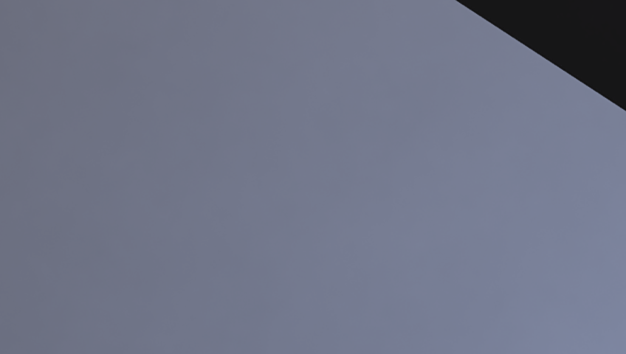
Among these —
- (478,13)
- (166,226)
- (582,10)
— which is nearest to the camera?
(582,10)

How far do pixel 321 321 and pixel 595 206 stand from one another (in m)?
0.136

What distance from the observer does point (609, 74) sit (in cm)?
34.4

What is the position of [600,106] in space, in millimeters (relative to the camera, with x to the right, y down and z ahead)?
(133, -33, 996)

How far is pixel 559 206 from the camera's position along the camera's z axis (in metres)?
0.986

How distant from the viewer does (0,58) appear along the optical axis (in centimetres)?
100.4

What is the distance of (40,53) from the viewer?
100.4 centimetres

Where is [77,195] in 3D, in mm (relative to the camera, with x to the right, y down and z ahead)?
(-108, 8, 989)

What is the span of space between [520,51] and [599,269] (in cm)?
10.9

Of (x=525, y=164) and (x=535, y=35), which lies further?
(x=525, y=164)

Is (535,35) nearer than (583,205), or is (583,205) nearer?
(535,35)

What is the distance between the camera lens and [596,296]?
976mm

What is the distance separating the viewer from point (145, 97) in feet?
3.278

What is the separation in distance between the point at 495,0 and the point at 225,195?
642 mm

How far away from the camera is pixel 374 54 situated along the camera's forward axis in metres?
1.003

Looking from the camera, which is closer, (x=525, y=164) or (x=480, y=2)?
(x=480, y=2)

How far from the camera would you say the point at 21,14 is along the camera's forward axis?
1009mm

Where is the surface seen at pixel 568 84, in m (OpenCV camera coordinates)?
(0.118, -0.043, 0.999)

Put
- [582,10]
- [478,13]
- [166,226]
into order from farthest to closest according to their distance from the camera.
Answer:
1. [166,226]
2. [478,13]
3. [582,10]

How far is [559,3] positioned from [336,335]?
64.1 centimetres

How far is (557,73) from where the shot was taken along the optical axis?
1.000 meters
